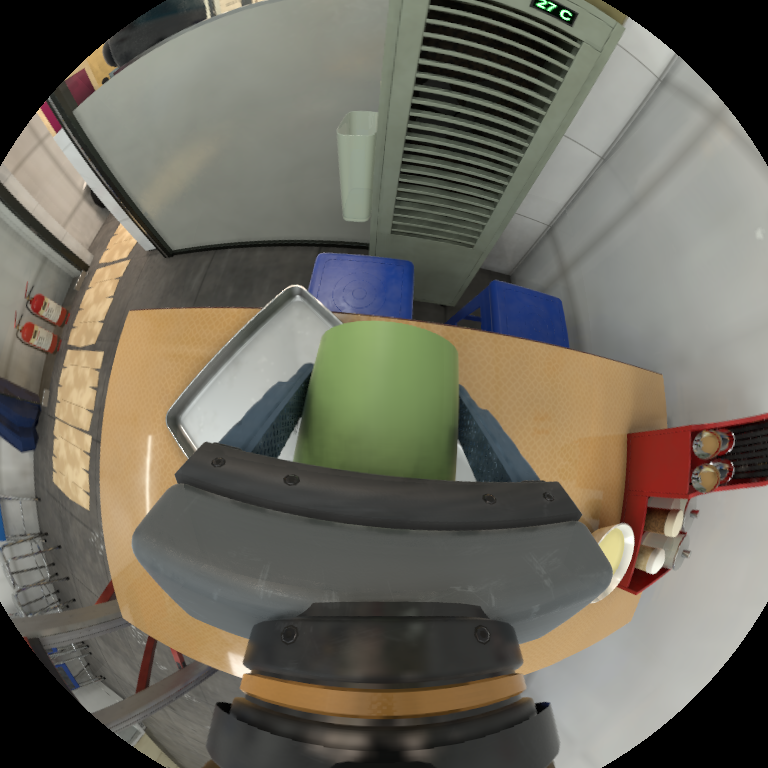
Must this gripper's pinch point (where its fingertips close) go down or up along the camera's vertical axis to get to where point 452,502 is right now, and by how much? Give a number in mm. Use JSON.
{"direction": "down", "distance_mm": 31}

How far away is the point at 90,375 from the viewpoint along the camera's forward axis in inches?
35.20

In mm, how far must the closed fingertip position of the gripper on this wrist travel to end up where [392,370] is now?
73

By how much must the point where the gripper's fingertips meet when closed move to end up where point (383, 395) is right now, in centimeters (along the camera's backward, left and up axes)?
(7.7, -0.1, -0.3)

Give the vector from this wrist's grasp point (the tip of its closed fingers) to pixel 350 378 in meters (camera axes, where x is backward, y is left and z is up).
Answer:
(0.071, 0.017, 0.006)

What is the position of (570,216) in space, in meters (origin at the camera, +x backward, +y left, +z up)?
(-0.677, -0.693, 0.623)

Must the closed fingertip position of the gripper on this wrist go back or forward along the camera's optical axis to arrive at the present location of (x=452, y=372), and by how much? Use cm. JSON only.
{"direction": "back", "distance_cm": 5.2}

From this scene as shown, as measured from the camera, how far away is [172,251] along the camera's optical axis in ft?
3.496

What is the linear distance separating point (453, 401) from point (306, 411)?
87 mm

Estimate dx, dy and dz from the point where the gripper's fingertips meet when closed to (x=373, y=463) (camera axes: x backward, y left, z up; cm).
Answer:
(8.7, 0.4, -3.5)

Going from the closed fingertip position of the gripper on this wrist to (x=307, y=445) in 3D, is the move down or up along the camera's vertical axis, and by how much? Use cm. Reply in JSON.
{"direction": "down", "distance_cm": 3.1}

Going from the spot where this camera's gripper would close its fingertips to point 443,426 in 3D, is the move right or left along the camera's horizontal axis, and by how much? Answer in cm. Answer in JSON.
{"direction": "right", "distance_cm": 3.3}

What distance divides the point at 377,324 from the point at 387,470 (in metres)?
0.077

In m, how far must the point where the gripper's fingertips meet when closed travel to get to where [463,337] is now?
0.150

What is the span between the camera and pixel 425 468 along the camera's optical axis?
0.128m

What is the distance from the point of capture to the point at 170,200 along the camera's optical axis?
0.722 metres

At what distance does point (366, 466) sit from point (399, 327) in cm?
7.5

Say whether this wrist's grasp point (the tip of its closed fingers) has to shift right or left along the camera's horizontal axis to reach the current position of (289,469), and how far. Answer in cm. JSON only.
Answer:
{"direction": "left", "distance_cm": 2.7}

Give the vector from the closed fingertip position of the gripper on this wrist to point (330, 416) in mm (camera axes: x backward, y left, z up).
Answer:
(74, 27, -14)

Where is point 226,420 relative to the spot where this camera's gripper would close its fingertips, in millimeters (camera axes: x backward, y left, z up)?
(-54, 177, -38)
